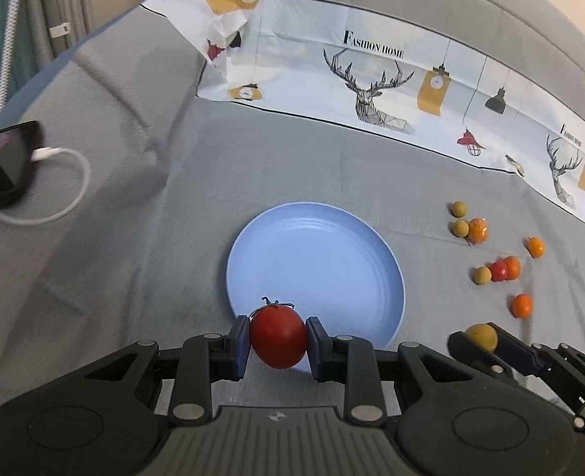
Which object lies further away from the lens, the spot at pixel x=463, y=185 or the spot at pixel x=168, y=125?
the spot at pixel x=463, y=185
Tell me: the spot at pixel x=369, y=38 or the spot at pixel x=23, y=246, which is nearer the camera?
the spot at pixel x=23, y=246
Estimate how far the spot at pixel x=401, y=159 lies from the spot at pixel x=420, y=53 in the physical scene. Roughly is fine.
about 25 cm
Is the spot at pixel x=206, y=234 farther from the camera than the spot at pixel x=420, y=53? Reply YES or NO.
NO
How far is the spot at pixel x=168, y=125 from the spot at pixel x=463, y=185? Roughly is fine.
about 49 cm
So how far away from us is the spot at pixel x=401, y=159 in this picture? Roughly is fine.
about 49 cm
